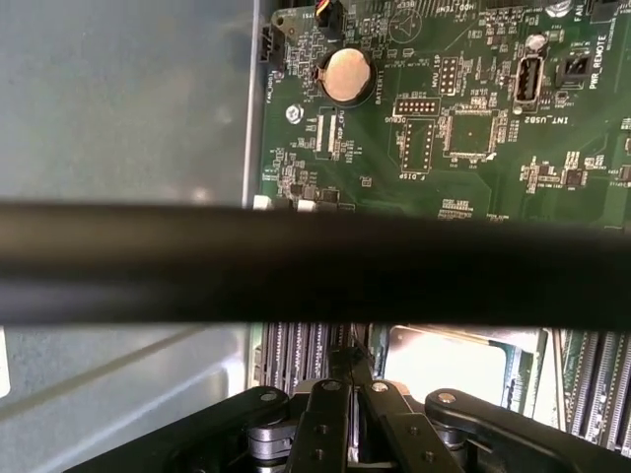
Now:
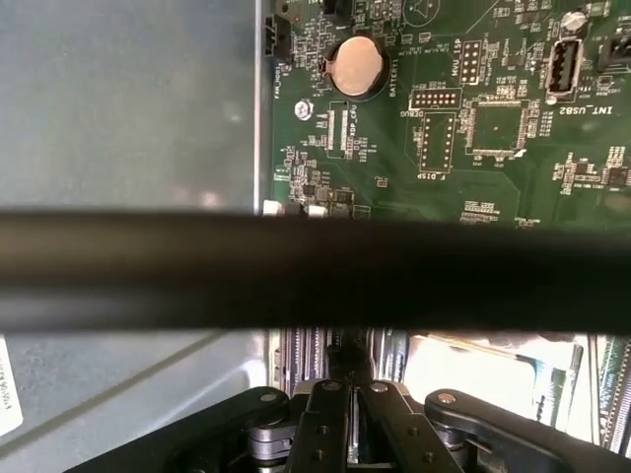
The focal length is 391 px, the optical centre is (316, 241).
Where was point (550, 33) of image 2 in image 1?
[516, 53]
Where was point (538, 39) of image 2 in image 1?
[506, 58]
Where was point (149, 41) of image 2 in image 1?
[158, 34]
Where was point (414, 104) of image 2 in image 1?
[397, 111]
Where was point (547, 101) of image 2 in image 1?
[514, 111]
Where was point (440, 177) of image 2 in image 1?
[420, 177]
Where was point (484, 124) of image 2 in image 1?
[460, 130]
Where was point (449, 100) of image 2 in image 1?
[429, 108]
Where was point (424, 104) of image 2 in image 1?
[406, 112]
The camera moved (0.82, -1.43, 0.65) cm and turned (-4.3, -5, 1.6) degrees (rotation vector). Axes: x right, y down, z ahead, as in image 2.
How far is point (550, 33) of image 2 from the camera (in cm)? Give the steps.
In image 1: (516, 53)
Lens distortion: small
With the camera's turn undone = (516, 53) rotated by (4.3, 5, -1.6) degrees = (565, -2)
Shift in y = -2 − 33 = -35 px
Pixels from centre = -2 − 241 = -243 px
Depth = (focal length × move down − pixels from centre × move ahead) / shift = (391 × (-1.43) − (-243) × 0.65) / (-35) = (-559.13 − (-157.95)) / (-35) = -401.18 / (-35) = 11.5 cm
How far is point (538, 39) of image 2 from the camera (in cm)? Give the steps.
In image 1: (506, 58)
Lens distortion: small
With the camera's turn undone = (506, 58) rotated by (4.3, 5, -1.6) degrees = (553, 4)
Shift in y = 4 − 39 = -35 px
Pixels from centre = 4 − 241 = -237 px
Depth = (focal length × move down − pixels from centre × move ahead) / shift = (391 × (-1.43) − (-237) × 0.65) / (-35) = (-559.13 − (-154.05)) / (-35) = -405.08 / (-35) = 11.6 cm
